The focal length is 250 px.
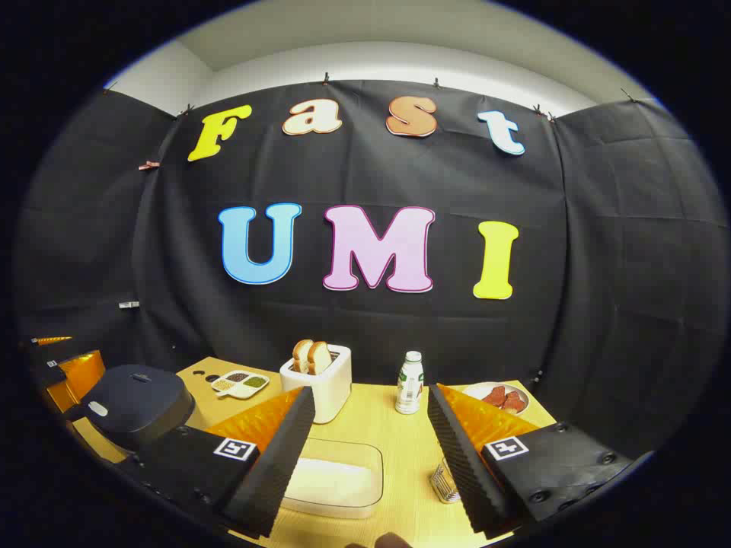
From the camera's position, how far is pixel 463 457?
0.201 ft

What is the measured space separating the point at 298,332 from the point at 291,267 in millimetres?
258

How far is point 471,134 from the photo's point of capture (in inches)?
31.61

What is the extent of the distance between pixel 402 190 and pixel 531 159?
66.9 cm

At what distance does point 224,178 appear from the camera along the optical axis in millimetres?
791

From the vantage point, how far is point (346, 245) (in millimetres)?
812

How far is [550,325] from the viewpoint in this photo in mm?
804

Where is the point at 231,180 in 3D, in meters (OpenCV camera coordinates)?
(-0.528, -0.417, 0.793)

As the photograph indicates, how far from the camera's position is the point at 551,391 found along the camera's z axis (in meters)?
0.69

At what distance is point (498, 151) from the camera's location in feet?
2.63

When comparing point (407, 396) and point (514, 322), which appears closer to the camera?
point (407, 396)

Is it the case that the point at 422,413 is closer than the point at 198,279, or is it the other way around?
the point at 422,413

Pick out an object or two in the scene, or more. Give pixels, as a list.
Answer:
- rice cooker [135,403]
- wire holder [446,483]

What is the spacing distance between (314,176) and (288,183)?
3.95 inches

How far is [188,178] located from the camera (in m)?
0.75

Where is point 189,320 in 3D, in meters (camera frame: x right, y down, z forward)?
(-0.691, 0.198, 0.761)

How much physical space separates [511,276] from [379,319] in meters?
0.53

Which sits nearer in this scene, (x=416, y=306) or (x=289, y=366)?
(x=289, y=366)
